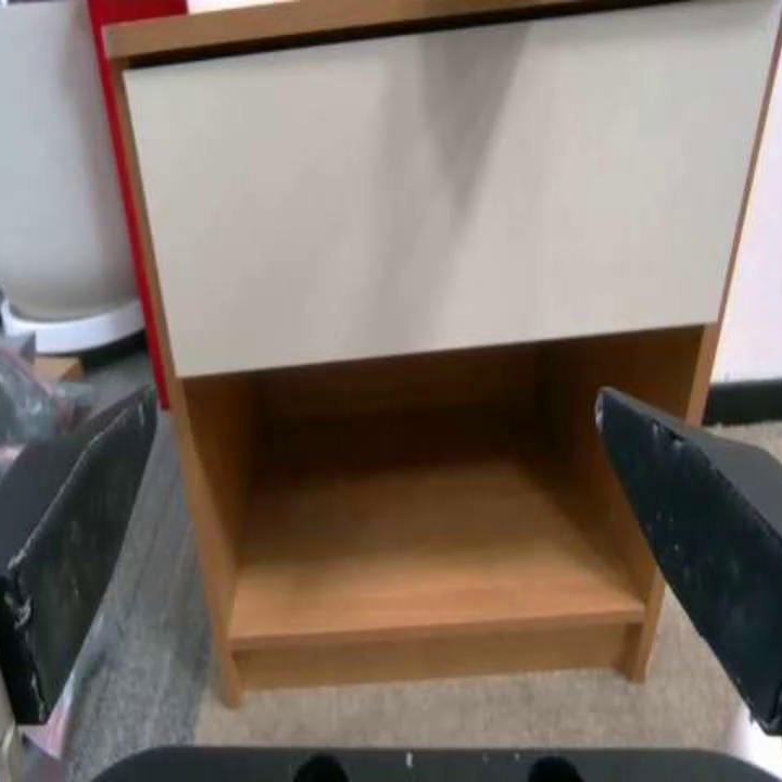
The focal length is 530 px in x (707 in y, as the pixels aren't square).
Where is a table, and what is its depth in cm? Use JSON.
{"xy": [444, 197], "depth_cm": 31.4}
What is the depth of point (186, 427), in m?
0.383
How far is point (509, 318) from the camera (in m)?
0.342
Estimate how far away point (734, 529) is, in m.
0.080
